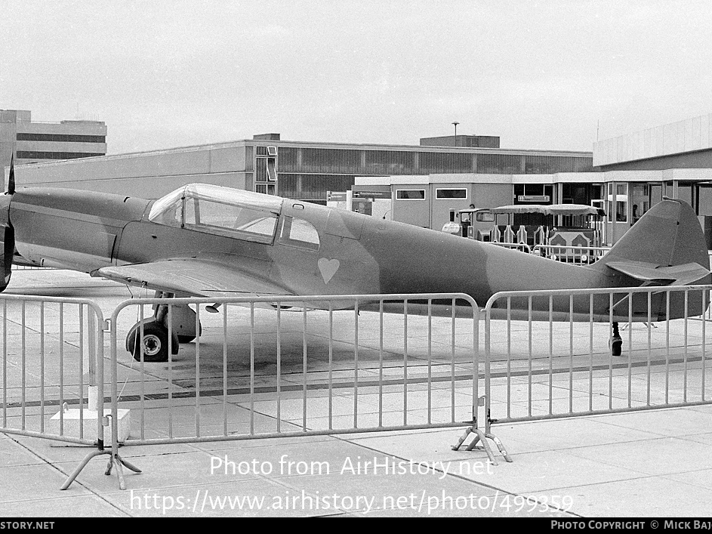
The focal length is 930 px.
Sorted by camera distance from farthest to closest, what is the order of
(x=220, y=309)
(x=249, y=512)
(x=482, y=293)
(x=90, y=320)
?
1. (x=220, y=309)
2. (x=482, y=293)
3. (x=90, y=320)
4. (x=249, y=512)

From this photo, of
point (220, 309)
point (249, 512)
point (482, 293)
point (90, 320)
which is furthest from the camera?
point (220, 309)

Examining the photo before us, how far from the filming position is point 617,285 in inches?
461

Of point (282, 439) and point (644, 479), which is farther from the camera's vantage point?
point (282, 439)

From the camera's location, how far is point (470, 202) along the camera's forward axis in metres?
59.0

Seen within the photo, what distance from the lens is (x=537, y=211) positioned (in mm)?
44984

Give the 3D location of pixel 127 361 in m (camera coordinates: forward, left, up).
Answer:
(11.18, 2.75, -1.14)

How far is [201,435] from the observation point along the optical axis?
23.7ft

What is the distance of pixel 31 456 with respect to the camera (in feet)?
21.3

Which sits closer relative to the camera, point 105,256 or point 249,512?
point 249,512

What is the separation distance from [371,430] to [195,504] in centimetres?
170

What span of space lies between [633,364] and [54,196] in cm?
844

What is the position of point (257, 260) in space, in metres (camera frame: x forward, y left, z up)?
(11.88, 1.25, 0.08)

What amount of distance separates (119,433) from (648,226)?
299 inches

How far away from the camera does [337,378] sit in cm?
1021

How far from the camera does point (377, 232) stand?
469 inches

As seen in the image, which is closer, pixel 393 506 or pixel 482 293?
pixel 393 506

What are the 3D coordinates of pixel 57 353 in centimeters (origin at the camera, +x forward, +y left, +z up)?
(1171, 376, -109)

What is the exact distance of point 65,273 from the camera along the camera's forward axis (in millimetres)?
27361

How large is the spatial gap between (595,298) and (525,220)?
153 ft

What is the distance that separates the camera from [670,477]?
599 cm

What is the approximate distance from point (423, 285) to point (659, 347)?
3509 mm

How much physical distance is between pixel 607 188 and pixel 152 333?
40.6m
